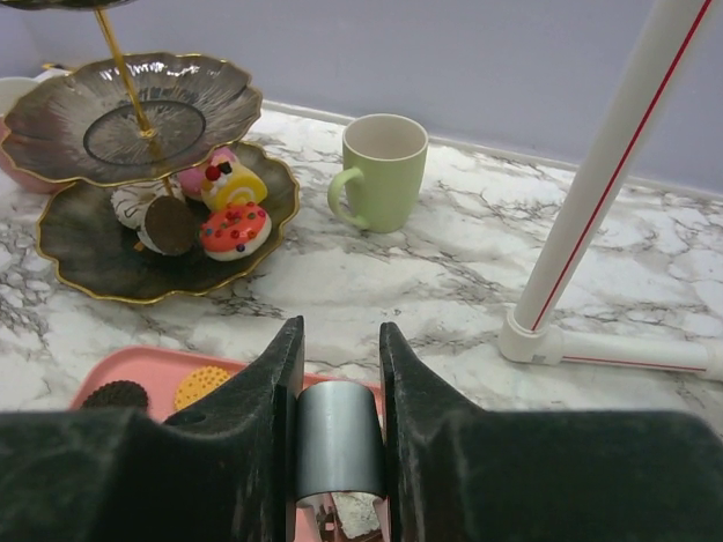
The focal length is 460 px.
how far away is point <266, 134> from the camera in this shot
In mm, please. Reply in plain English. In camera coordinates, point <266, 134> has a depth of 613 millimetres.
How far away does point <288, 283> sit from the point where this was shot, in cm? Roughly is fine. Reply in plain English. In this image, the depth of point <288, 283> is roughly 44 centimetres.
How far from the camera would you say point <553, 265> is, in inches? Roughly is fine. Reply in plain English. The distance between the lens and point <553, 265> is 12 inches.
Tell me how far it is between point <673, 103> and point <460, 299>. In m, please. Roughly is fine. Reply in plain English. Taking depth into account, point <673, 103> and point <460, 299> are 0.35 metres apart.
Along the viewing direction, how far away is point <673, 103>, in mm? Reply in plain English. Point <673, 103> lies at roughly 511 millimetres from the camera.
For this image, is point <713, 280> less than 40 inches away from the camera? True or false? True.
